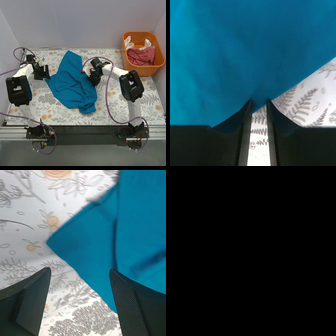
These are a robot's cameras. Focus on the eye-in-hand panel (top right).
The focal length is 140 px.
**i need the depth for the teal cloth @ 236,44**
12.6 cm

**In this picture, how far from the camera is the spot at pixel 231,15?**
11.6 cm

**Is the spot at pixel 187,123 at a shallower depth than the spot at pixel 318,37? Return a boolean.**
False

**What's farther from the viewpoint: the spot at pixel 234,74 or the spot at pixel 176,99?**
The spot at pixel 176,99

